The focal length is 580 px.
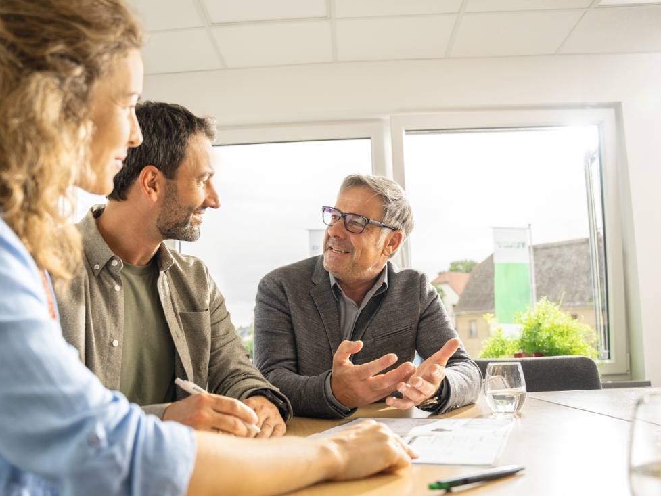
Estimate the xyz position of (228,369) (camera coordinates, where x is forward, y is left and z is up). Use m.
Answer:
(1.67, 0.30, -0.35)

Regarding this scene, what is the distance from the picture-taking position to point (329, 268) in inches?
85.3

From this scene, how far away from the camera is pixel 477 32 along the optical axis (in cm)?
341

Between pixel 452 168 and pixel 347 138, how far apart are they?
714mm

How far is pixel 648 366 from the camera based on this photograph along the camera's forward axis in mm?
3631

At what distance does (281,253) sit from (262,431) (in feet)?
8.64

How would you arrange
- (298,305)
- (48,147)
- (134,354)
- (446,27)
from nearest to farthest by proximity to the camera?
1. (48,147)
2. (134,354)
3. (298,305)
4. (446,27)

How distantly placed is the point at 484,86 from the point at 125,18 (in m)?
3.26

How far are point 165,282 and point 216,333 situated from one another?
0.23m

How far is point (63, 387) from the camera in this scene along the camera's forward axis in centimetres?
56

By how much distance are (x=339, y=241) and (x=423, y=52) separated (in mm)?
1915

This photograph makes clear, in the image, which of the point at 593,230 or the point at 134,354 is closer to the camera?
the point at 134,354

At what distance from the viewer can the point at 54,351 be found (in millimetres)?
567

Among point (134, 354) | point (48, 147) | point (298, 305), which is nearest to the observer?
point (48, 147)

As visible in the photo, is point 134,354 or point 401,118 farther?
point 401,118

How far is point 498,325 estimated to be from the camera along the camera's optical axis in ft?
12.3

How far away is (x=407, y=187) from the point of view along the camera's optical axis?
3.82 meters

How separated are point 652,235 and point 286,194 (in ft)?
7.50

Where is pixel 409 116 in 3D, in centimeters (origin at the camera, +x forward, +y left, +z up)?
(379, -51, 85)

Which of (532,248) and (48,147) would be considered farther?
(532,248)

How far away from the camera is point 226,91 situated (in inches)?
146

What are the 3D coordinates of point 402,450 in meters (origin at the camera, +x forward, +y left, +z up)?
(0.90, -0.11, -0.31)

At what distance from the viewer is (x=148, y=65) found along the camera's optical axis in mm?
3547
